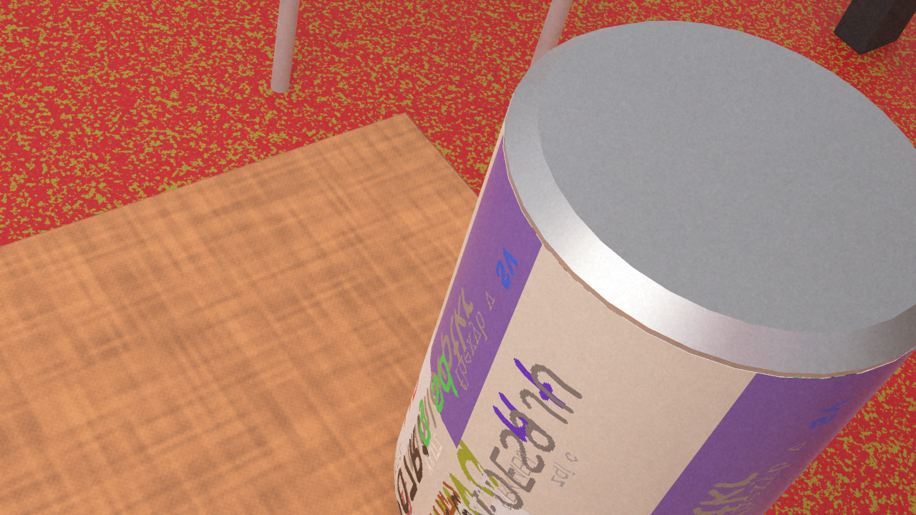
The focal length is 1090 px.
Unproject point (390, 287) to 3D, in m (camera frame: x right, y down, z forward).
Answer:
(-0.017, 0.008, 0.278)

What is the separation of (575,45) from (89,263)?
0.470 feet

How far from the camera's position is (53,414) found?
23.6cm

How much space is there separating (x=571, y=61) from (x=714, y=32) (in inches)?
1.20

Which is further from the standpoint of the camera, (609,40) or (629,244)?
(609,40)

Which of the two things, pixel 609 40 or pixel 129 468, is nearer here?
pixel 609 40

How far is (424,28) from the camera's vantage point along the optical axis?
1861 mm

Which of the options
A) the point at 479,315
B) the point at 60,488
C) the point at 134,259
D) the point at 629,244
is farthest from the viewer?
the point at 134,259

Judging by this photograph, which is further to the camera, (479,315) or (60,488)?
(60,488)

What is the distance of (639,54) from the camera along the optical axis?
179 millimetres

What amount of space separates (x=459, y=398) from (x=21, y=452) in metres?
0.101

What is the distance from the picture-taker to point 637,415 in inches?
6.29

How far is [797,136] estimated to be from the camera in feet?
0.570

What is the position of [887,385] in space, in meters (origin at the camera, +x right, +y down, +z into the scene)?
(0.618, 0.185, 1.562)

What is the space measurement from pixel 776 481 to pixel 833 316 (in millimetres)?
40

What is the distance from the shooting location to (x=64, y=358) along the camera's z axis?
24.5cm

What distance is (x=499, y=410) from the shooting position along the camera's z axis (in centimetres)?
18.0

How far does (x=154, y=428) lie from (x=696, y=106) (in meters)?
0.138

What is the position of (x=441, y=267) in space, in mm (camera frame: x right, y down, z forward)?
(-4, 3, 286)

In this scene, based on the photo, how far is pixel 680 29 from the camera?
0.186 meters

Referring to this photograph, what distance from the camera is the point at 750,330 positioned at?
146 mm

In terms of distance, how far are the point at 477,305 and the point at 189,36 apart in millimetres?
1644

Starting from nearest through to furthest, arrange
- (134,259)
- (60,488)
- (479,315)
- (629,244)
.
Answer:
(629,244) → (479,315) → (60,488) → (134,259)
